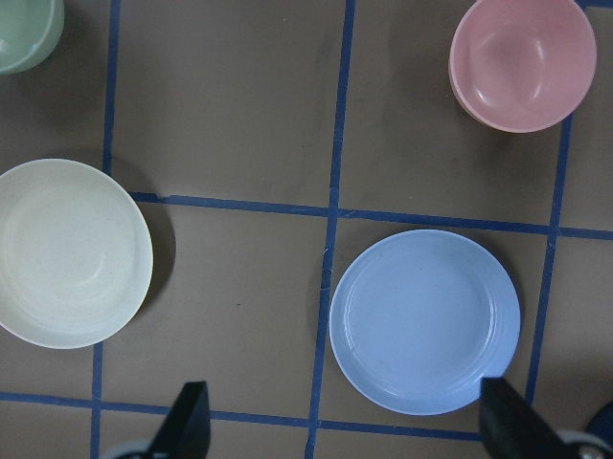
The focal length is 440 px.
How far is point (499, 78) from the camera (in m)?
0.458
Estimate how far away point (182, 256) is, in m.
0.485
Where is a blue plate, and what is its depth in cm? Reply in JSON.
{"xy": [424, 311], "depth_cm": 48.8}
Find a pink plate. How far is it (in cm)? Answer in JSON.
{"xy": [522, 57], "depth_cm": 45.4}
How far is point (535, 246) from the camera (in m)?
0.482
